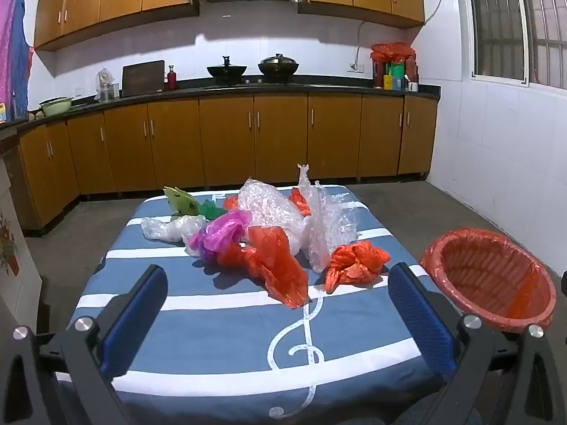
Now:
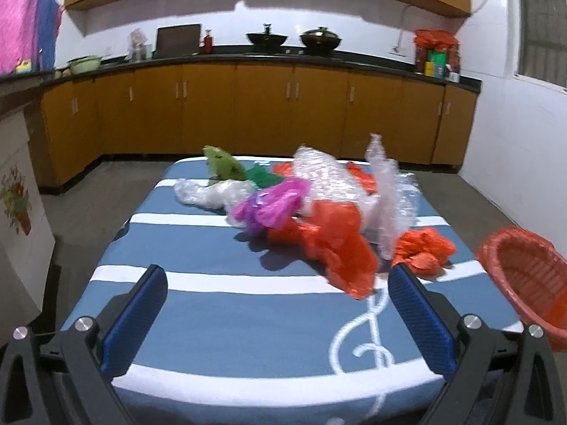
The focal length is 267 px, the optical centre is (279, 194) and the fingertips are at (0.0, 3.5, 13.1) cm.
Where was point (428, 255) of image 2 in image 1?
[359, 265]
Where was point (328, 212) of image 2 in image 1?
[260, 236]
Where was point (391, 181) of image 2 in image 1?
[316, 204]
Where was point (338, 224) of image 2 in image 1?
[268, 246]
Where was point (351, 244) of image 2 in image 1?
[282, 263]
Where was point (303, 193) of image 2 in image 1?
[242, 222]
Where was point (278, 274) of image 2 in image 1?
[228, 291]
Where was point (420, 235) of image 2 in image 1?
[351, 249]
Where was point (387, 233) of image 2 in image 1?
[315, 250]
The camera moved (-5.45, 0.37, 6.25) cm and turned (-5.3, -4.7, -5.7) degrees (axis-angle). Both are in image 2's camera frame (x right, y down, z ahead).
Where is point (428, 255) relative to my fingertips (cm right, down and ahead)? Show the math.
In image 1: (359, 265)
Lens distortion: too large to triangulate
Depth: about 29.4 cm
Right of the camera: about 18.9 cm
Down from the camera: about 7.8 cm
From the fingertips = (right, down, depth) - fingertips = (18.9, 7.8, 29.4) - (0.0, 3.5, 13.1) = (18.9, 4.3, 16.3) cm
Is that point where the fingertips would close? no
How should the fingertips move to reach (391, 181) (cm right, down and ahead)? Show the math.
In image 1: (316, 204)
Lens distortion: too large to triangulate
Depth: about 31.1 cm
Right of the camera: about 13.9 cm
Down from the camera: about -1.6 cm
From the fingertips = (right, down, depth) - fingertips = (13.9, -1.6, 31.1) - (0.0, 3.5, 13.1) = (13.9, -5.1, 18.0) cm
Is that point where the fingertips would close? no
